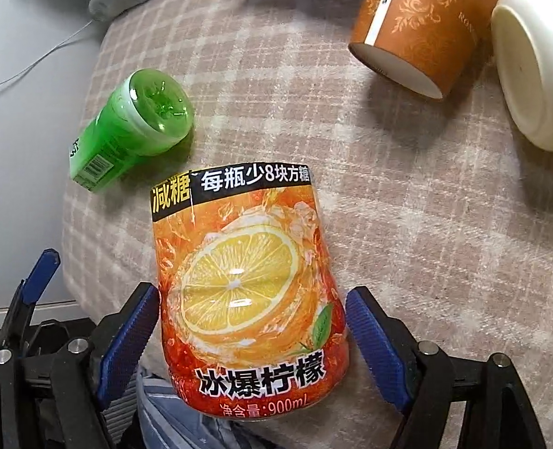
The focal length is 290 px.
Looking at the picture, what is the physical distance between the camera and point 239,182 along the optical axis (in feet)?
0.313

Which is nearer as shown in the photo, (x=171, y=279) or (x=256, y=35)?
(x=171, y=279)

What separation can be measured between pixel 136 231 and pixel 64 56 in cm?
37.2

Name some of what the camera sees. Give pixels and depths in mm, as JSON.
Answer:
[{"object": "orange lemon-tea cup", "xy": [248, 291], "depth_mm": 90}, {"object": "checked blanket", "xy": [434, 244], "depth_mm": 127}]

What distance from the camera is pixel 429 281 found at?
0.127 metres

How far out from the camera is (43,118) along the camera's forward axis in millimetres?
332

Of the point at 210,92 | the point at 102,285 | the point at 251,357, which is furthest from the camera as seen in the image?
the point at 102,285

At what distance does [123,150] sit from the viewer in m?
0.184

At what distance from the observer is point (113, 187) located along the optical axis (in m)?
0.264

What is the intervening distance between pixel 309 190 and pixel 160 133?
0.119 m

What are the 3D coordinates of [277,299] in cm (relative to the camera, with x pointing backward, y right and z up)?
(-9.2, 0.1, -2.4)

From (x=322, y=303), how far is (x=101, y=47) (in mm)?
473

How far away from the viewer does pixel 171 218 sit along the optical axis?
0.099 meters

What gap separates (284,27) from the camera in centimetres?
16.9

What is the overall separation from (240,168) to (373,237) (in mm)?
82

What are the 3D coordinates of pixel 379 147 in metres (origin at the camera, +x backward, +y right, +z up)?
(-0.142, 0.055, 0.040)

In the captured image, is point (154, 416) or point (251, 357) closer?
point (251, 357)

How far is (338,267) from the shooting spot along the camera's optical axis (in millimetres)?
151
